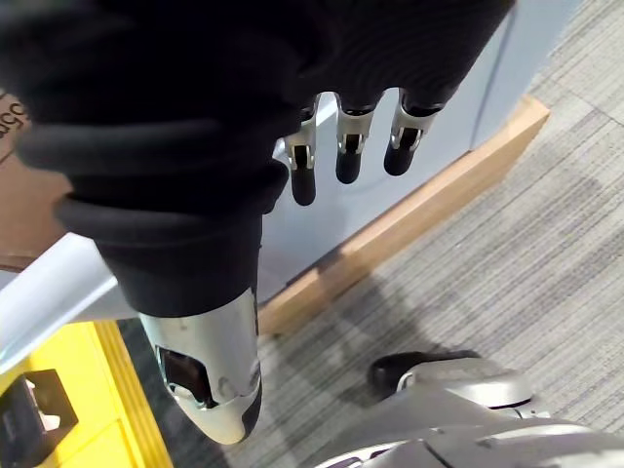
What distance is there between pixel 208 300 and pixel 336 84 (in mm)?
56

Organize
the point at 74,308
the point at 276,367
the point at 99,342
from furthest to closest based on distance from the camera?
the point at 276,367 → the point at 99,342 → the point at 74,308

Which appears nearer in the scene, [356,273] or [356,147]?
[356,147]

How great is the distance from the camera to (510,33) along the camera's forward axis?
0.198 m

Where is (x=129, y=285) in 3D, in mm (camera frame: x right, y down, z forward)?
(-36, 8, 62)

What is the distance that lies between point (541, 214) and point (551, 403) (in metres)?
0.305

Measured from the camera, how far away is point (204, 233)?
54 millimetres

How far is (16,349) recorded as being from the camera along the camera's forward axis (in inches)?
4.59

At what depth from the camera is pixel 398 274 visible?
1.849 feet

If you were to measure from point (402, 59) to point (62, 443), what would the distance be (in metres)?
0.631

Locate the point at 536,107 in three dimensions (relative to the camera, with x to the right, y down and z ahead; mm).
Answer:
(308, -182, 392)

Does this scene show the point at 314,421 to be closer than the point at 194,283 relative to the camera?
No

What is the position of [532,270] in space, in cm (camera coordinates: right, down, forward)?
(38.7, 4.3, 50.3)

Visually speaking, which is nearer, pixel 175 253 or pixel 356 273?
pixel 175 253

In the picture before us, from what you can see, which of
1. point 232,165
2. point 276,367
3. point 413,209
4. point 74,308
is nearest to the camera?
point 232,165

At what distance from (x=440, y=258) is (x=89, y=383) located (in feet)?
2.034

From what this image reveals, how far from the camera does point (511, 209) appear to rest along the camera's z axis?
53.4 cm

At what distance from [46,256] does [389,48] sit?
5.41 inches

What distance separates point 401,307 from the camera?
1.801 feet

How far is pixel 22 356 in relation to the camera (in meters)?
0.120

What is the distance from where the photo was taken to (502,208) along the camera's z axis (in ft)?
1.767

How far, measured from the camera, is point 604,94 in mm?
532

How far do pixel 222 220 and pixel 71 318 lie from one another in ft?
0.363
